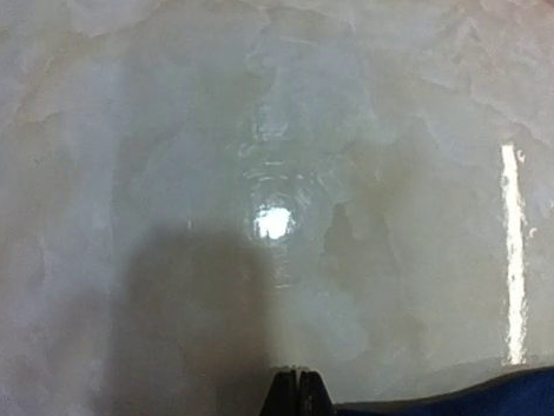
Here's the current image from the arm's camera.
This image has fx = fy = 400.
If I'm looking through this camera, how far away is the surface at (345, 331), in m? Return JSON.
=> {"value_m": 0.103}
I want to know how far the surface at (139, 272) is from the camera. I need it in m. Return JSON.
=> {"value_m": 0.100}
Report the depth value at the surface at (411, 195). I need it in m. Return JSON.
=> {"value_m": 0.110}
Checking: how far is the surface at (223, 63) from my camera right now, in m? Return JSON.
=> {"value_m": 0.110}
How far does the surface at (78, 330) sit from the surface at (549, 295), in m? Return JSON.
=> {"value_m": 0.145}
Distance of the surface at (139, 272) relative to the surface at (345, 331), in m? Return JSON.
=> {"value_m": 0.057}
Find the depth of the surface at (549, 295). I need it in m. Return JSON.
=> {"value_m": 0.110}
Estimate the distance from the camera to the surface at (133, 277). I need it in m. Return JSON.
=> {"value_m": 0.100}
